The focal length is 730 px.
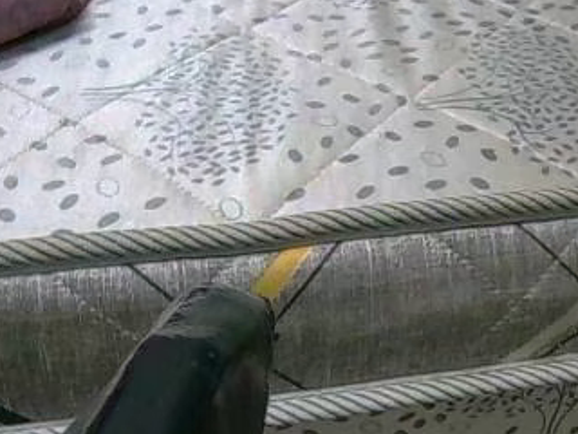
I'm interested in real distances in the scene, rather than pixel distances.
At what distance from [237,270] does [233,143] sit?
63 mm

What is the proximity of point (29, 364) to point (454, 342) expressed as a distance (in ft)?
0.525

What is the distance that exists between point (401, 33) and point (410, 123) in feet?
0.236

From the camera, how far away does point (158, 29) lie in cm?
37.7

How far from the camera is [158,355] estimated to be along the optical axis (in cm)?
7.4

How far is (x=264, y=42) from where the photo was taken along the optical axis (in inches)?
14.57

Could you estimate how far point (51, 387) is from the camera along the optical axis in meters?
0.286

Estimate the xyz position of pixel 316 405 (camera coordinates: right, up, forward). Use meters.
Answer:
(0.011, -0.076, 0.297)

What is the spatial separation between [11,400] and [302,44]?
20.4cm

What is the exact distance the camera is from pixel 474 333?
291 mm

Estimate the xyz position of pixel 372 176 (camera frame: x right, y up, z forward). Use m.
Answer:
(0.035, 0.016, 0.301)

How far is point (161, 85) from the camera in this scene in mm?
344

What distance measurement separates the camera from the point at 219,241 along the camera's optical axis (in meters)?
0.280

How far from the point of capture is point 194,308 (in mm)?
87

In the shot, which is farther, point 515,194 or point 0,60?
point 0,60

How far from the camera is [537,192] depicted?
288mm

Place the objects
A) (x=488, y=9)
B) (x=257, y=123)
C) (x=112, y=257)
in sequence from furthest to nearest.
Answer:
(x=488, y=9) → (x=257, y=123) → (x=112, y=257)

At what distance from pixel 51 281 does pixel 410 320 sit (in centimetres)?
13.2

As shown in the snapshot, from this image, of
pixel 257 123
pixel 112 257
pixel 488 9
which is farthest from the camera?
pixel 488 9

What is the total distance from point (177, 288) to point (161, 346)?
0.202 meters

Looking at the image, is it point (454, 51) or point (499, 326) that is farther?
point (454, 51)

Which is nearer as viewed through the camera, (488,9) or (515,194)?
(515,194)

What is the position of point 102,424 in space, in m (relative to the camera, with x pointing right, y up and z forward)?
(-0.016, -0.018, 0.067)
